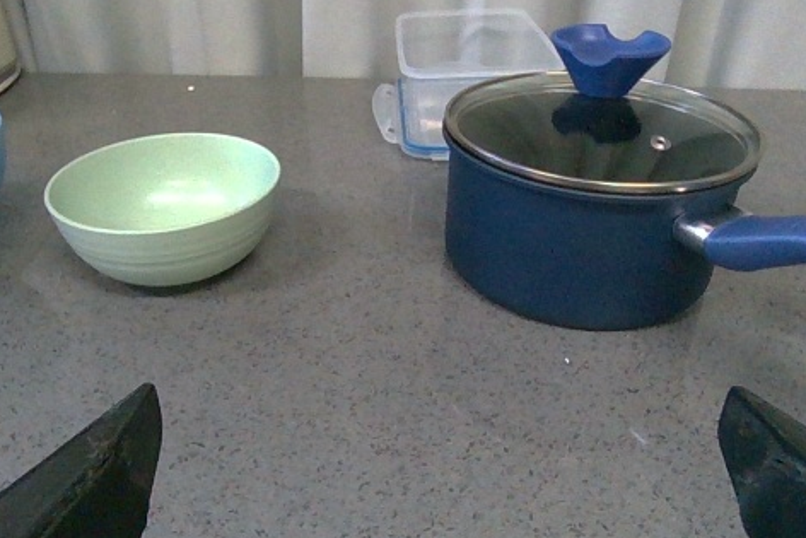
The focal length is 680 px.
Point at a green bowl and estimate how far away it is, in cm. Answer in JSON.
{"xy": [163, 207], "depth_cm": 45.3}
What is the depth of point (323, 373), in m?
0.336
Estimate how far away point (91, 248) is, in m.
0.356
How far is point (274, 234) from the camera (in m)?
0.453
